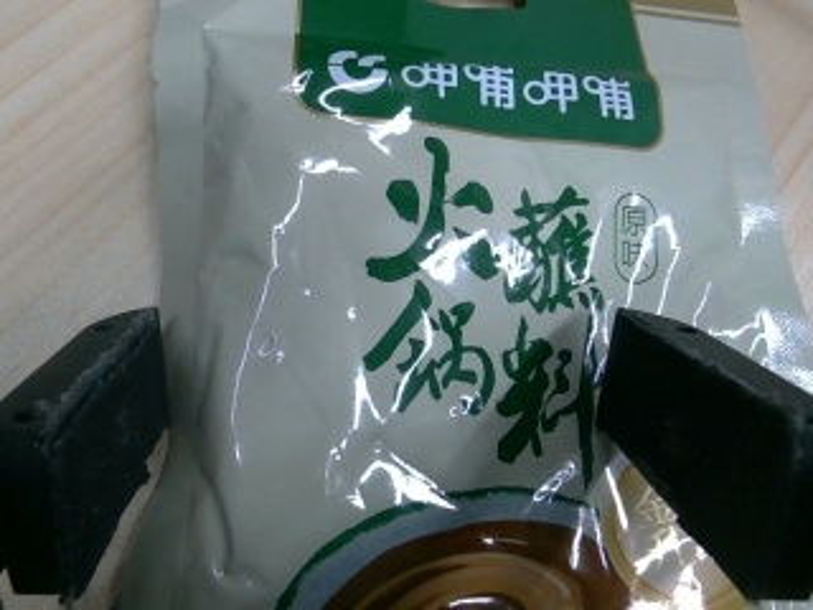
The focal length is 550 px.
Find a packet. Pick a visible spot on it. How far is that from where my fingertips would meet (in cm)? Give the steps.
Where the fingertips would meet: pixel (382, 342), depth ≈ 11.4 cm
Packet: pixel (461, 176), depth ≈ 9.4 cm
Forward = object depth − fingertip depth = 9.4 − 11.4 = -2.0 cm
Right of the fingertips ≈ 1.2 cm
Down from the fingertips ≈ -2.9 cm
Straight-line distance = √(forward² + right² + down²) = √((-2.0)² + 1.2² + (-2.9)²) = 3.7 cm
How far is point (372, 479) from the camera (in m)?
0.08
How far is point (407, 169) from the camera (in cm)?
9.4
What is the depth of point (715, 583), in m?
0.09
